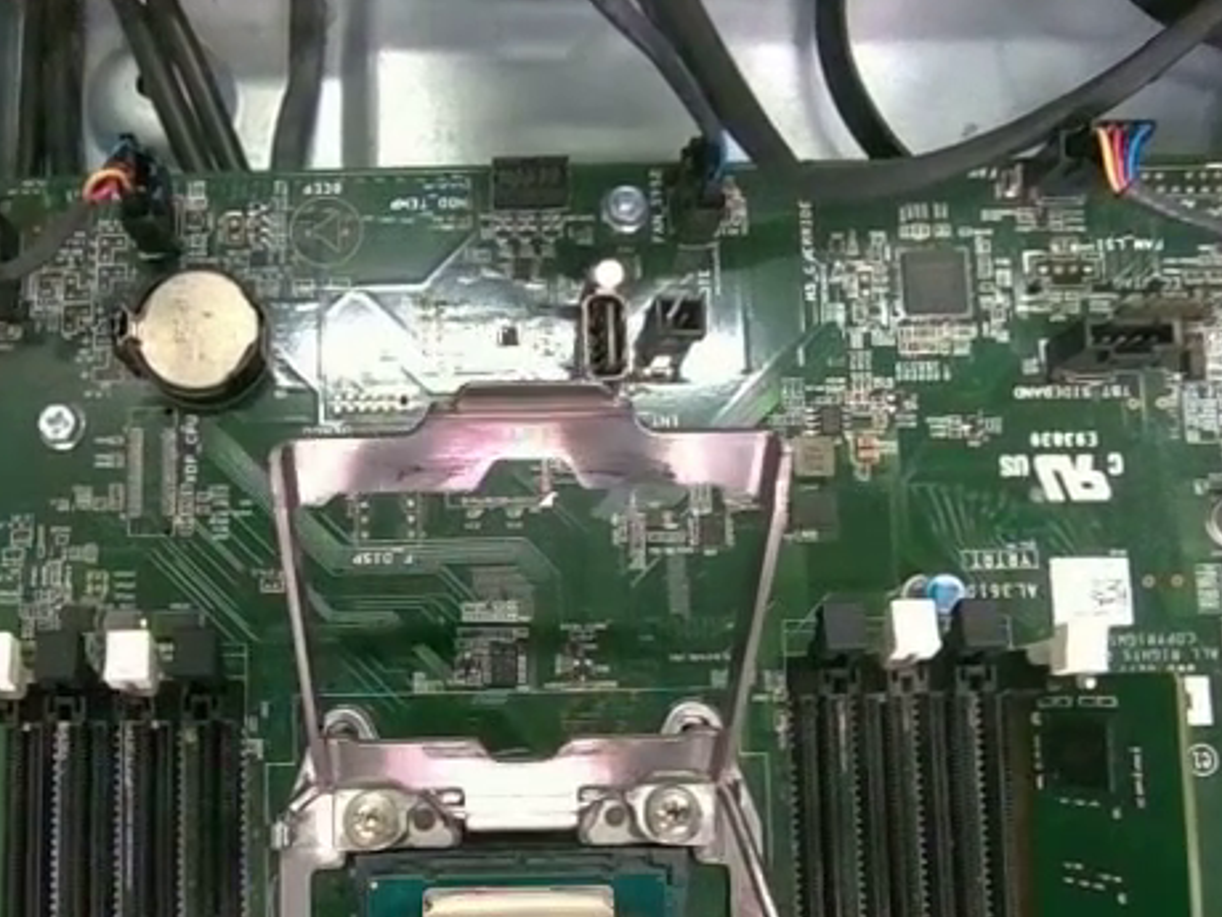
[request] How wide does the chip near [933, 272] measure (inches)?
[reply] 0.5 in
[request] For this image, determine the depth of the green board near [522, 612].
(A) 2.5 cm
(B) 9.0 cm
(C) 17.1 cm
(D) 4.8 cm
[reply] (C)
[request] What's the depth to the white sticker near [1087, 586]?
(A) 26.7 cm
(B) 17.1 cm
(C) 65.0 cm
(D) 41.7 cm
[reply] (B)
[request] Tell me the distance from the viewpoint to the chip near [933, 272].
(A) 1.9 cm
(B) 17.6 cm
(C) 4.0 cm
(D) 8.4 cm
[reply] (B)
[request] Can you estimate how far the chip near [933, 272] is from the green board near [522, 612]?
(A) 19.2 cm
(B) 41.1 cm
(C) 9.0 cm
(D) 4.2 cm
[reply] (C)
